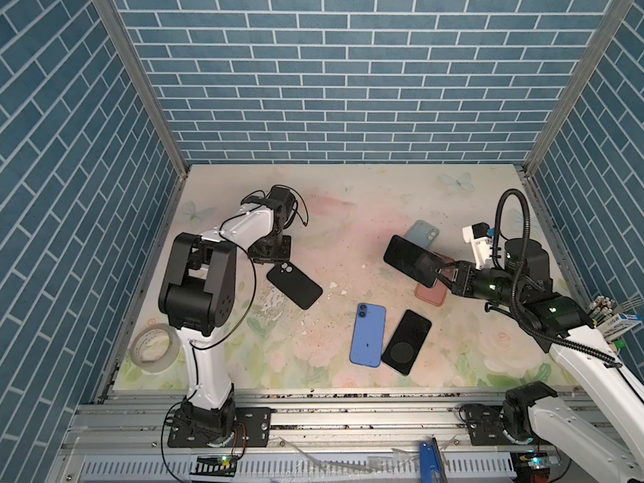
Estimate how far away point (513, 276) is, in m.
0.599
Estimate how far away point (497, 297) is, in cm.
65.1
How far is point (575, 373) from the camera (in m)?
0.518
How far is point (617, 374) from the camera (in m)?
0.479
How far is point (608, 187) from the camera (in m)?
0.914
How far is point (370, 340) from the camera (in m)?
0.868
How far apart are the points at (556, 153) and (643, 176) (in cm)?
34.7
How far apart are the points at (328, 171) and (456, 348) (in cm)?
66.6
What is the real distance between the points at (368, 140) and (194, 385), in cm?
83.4
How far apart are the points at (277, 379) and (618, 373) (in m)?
0.637
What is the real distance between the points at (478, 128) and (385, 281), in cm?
57.1
